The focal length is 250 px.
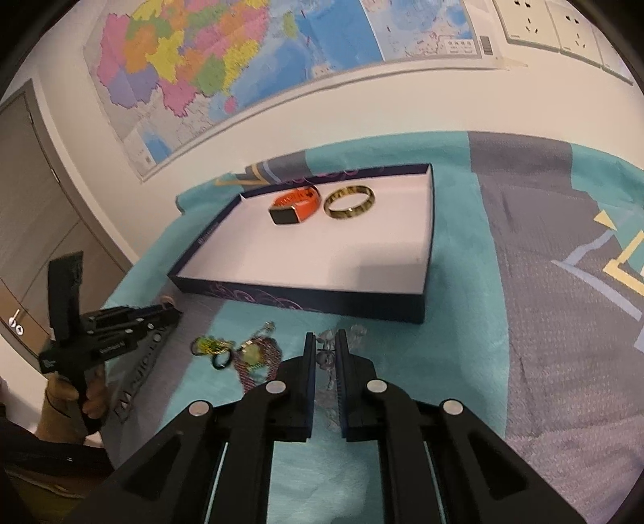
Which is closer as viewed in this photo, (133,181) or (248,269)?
(248,269)

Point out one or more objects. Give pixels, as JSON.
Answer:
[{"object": "clear crystal bead chain", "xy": [328, 357]}]

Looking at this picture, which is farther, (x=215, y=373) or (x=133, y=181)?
(x=133, y=181)

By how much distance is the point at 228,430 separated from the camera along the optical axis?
63 millimetres

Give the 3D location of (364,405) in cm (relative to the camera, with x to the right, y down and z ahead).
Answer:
(1.4, 4.2, 7.3)

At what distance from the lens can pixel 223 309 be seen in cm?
23.8

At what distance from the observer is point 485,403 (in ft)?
0.340

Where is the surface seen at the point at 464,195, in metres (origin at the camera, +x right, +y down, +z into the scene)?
(0.152, -0.090, 0.224)

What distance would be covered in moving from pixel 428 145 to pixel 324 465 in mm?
363

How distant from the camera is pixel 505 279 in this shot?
148mm

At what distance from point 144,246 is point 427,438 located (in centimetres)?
134.0

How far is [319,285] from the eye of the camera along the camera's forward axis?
0.211 meters

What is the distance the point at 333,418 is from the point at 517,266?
0.173 m

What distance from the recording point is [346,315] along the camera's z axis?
7.05 inches

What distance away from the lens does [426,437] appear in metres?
0.063

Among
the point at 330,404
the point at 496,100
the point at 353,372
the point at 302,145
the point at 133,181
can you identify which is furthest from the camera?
the point at 133,181

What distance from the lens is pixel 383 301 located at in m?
0.150

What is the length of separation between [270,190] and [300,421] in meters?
0.342
